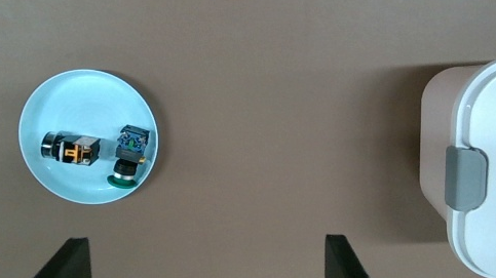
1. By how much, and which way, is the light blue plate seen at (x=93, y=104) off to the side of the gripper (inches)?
Left: 7.1 in.
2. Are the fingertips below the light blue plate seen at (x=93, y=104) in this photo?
Yes.
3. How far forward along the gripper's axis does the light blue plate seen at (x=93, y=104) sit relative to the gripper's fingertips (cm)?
~37.3 cm.
